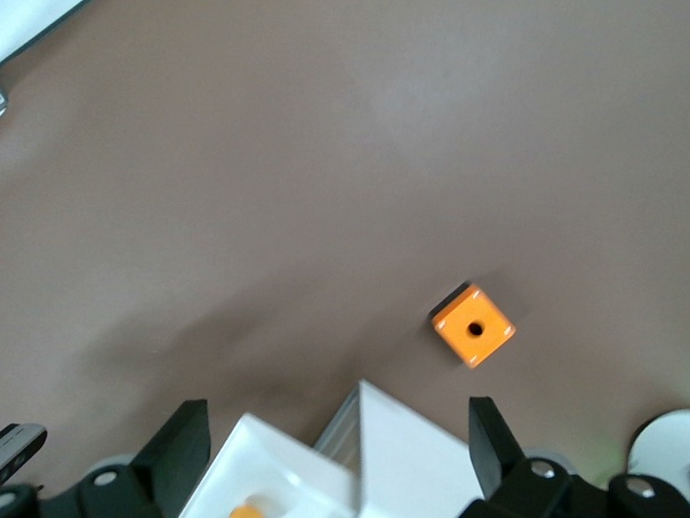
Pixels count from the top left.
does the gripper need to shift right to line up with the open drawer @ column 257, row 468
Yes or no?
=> No.
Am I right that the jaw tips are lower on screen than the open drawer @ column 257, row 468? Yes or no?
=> No.
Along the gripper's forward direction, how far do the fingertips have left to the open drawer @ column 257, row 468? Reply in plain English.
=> The forward distance from the fingertips along the gripper's axis to the open drawer @ column 257, row 468 is 24.2 cm.
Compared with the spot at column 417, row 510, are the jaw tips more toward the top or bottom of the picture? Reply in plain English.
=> The jaw tips are closer to the top edge than the spot at column 417, row 510.
